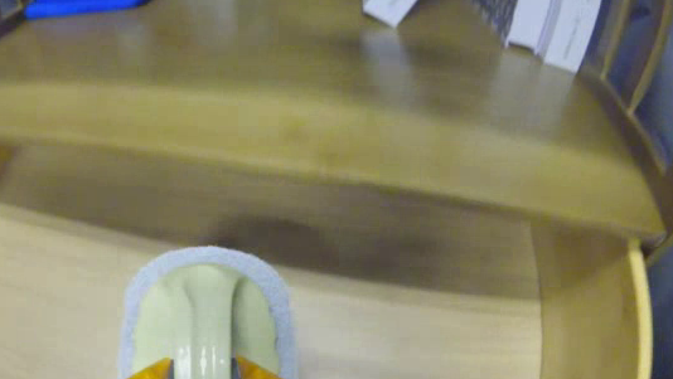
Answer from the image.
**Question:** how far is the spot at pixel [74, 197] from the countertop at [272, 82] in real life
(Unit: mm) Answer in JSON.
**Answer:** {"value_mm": 208}

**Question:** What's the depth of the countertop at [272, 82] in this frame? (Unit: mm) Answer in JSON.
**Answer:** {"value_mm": 229}

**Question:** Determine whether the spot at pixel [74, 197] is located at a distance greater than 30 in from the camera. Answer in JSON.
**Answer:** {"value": false}

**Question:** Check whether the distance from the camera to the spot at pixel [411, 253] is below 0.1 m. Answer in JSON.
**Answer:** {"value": false}

